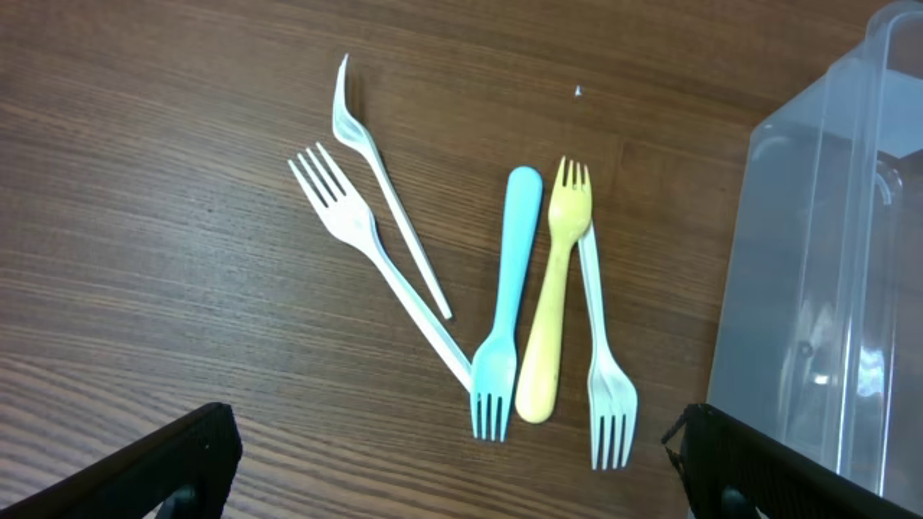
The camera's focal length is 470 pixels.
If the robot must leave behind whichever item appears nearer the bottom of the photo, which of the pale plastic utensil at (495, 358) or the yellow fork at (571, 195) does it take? The yellow fork
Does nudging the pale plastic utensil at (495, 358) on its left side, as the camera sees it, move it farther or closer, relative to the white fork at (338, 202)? Farther
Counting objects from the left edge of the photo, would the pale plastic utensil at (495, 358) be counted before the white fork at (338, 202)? No
